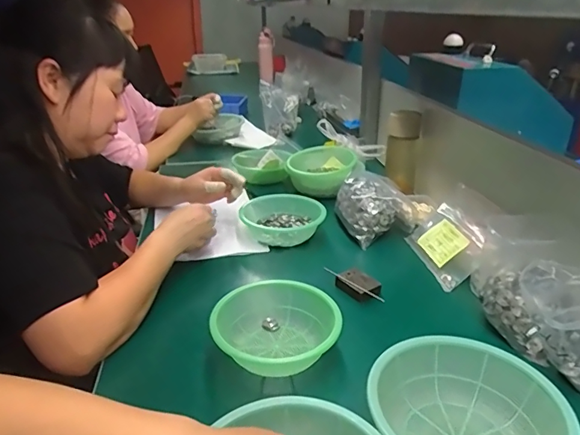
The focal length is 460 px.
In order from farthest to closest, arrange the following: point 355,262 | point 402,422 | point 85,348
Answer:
point 355,262 > point 85,348 > point 402,422

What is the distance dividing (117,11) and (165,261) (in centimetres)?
89.6

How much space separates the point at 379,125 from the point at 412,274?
0.583 m

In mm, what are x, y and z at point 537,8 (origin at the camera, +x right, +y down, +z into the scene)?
(223, -188, 414)

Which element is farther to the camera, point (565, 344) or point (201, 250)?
point (201, 250)

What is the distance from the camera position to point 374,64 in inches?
48.23

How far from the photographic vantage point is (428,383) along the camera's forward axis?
0.536 meters

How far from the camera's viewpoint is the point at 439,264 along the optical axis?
771mm

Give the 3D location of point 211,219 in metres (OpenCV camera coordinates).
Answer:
(-0.138, 0.003, 0.795)

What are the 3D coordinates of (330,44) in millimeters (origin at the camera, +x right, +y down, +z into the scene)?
(198, -843, 2219)

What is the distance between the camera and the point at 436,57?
44.80 inches

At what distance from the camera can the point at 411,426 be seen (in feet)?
1.634

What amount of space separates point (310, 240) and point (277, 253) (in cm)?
6.9

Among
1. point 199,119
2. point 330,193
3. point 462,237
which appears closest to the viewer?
point 462,237

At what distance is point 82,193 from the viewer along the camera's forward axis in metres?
0.848

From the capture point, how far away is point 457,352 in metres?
0.529

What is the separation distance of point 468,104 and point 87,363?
3.037 ft

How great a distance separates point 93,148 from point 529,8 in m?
0.668

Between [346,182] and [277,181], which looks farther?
[277,181]

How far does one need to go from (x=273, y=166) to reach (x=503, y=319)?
65.8 centimetres

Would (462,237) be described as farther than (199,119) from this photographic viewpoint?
No

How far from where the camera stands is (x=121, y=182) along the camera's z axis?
88.5 centimetres

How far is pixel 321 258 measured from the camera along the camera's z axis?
2.847 feet
